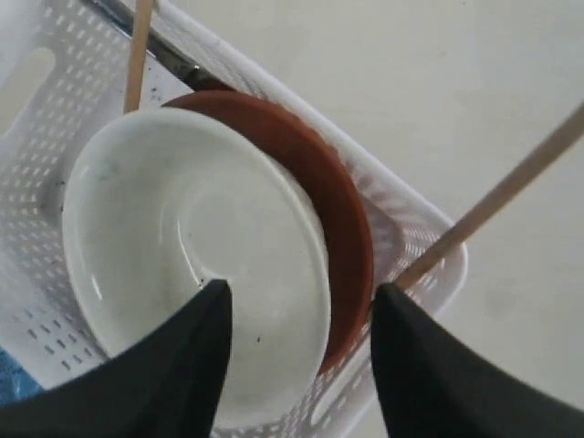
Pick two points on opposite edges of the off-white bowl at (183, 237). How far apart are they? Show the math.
Physical span ~ 12.3 cm
Edge pixels: (71, 173), (324, 350)
Span in the image = sqrt((324 - 71)**2 + (350 - 173)**2) = 309 px
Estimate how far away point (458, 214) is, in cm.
24.5
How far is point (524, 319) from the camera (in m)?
0.239
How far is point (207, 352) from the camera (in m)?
0.092
